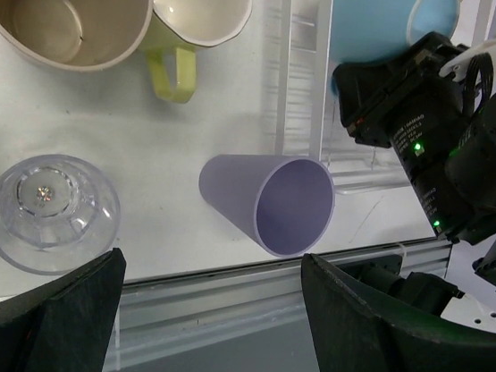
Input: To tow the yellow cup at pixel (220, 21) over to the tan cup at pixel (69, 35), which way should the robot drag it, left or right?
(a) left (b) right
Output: (a)
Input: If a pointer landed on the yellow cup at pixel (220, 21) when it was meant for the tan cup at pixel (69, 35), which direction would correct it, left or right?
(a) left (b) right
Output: (a)
